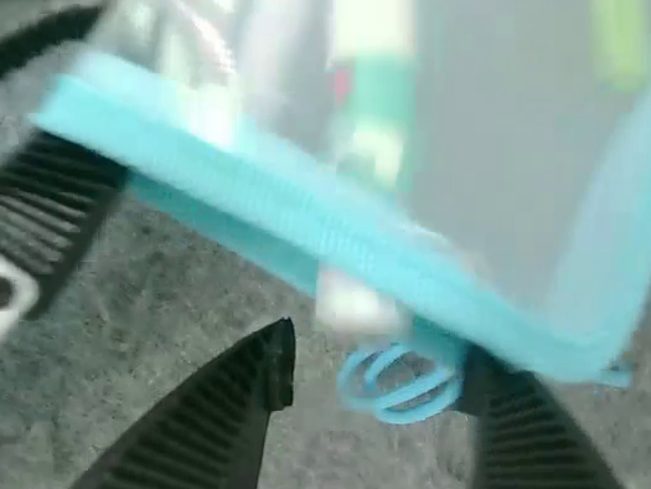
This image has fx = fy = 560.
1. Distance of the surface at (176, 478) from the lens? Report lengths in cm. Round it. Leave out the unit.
9
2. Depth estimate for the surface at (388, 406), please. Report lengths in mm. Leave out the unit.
241
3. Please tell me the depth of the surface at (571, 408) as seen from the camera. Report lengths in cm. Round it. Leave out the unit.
24
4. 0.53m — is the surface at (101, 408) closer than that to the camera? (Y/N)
Y
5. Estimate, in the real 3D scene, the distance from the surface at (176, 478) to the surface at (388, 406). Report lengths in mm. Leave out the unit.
167
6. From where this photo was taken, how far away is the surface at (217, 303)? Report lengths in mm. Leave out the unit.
229
